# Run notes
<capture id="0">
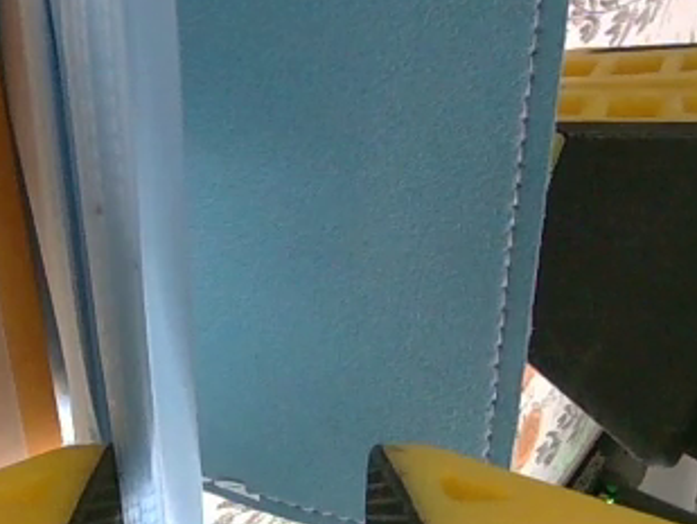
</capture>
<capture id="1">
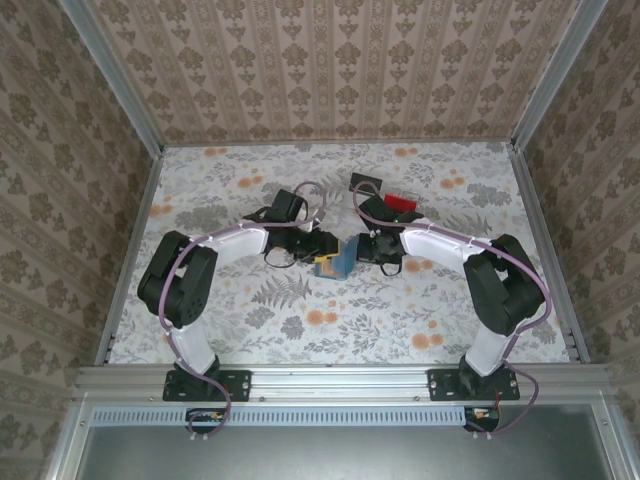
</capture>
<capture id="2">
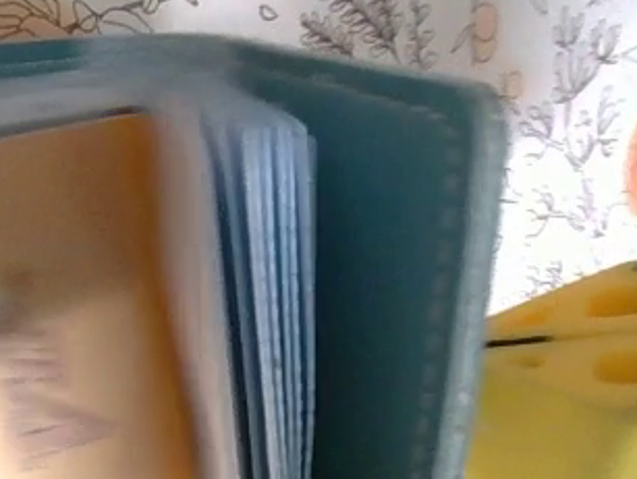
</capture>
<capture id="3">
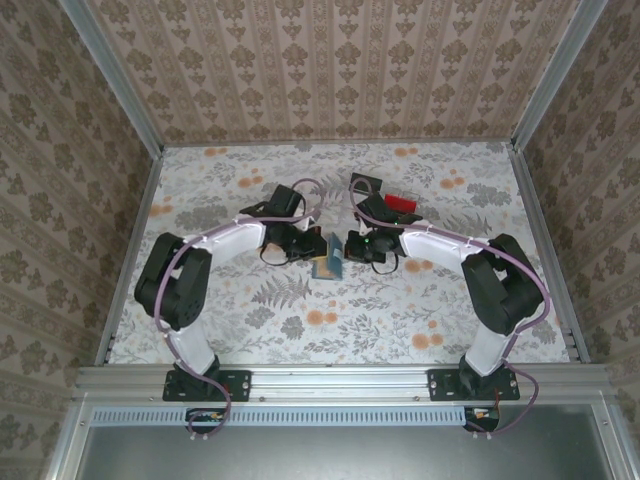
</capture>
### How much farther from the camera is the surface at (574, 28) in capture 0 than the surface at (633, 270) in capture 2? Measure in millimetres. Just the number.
184

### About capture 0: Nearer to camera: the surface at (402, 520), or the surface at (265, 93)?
surface at (402, 520)

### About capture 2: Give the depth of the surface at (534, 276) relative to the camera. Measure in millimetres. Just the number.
241

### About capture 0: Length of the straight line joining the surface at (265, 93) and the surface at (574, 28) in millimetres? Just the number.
227

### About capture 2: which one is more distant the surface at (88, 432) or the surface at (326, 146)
surface at (88, 432)

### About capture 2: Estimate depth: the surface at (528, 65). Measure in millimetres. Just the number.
219

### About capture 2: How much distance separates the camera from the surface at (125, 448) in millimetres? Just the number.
133

